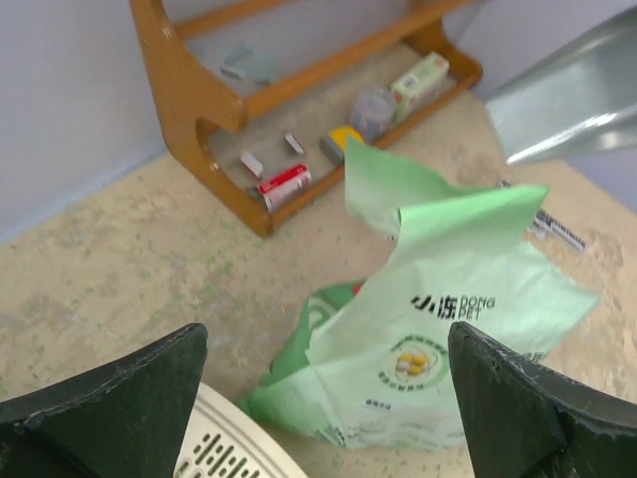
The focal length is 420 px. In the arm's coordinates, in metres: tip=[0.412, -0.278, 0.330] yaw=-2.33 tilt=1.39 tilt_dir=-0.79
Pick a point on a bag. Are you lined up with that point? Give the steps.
Bag: at (359, 377)
Going straight down, the gripper lands at: (292, 452)
Offset right in the picture ≈ 0.035 m
Offset up in the picture ≈ 0.024 m
Picture right, in the arm's axes = (cos(yaw), sin(yaw)) = (cos(-2.33), sin(-2.33)) = (-0.688, -0.725)
Picture up, in the arm's axes = (-sin(yaw), cos(yaw)) = (0.725, -0.688)
Move = offset right × picture right + offset up × picture up = 0.035 × (-0.688, -0.725) + 0.024 × (0.725, -0.688) = (-0.007, -0.042) m
Target = tip + move = (0.412, -0.278) + (-0.007, -0.042) = (0.405, -0.320) m
Distance to move = √((-0.007)² + (-0.042)²) = 0.043 m
Lined up (within 0.02 m)? 0.043 ≥ 0.02, so no
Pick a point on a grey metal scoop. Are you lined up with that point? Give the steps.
Grey metal scoop: at (610, 90)
Going straight down, the gripper lands at: (292, 452)
Offset right in the picture ≈ 0.173 m
Offset up in the picture ≈ 0.169 m
Picture right, in the arm's axes = (cos(yaw), sin(yaw)) = (cos(-2.33), sin(-2.33)) = (-0.688, -0.725)
Picture up, in the arm's axes = (-sin(yaw), cos(yaw)) = (0.725, -0.688)
Move = offset right × picture right + offset up × picture up = 0.173 × (-0.688, -0.725) + 0.169 × (0.725, -0.688) = (0.004, -0.242) m
Target = tip + move = (0.412, -0.278) + (0.004, -0.242) = (0.416, -0.520) m
Distance to move = √(0.004² + (-0.242)²) = 0.242 m
Lined up (within 0.02 m)? 0.242 ≥ 0.02, so no
